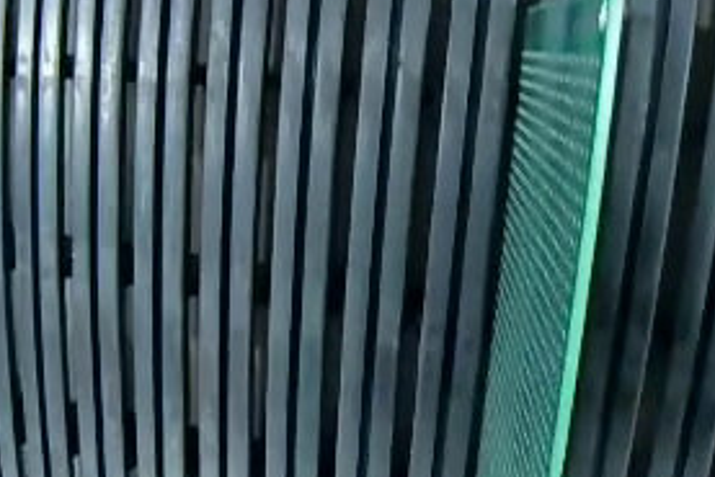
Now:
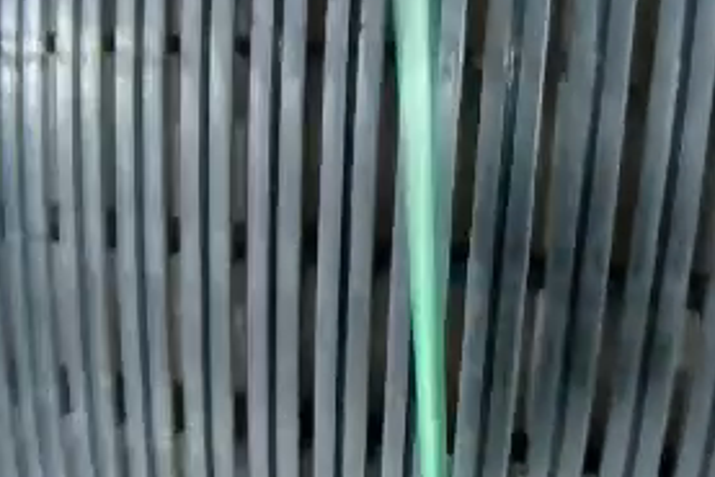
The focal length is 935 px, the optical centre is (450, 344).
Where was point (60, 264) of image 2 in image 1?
[71, 299]
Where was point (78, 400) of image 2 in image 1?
[87, 441]
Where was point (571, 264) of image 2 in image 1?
[614, 323]
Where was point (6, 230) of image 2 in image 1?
[16, 261]
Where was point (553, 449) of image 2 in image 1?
out of view
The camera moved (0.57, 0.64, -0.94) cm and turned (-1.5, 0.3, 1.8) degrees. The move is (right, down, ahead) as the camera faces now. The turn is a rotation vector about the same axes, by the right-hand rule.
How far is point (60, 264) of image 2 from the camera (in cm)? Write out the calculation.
Match in image 1: (71, 299)
Lens distortion: too large to triangulate
Depth by eye ≈ 20.5 cm
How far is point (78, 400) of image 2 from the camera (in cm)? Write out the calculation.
Match in image 1: (87, 441)
Lens distortion: too large to triangulate
Depth by eye ≈ 21.4 cm
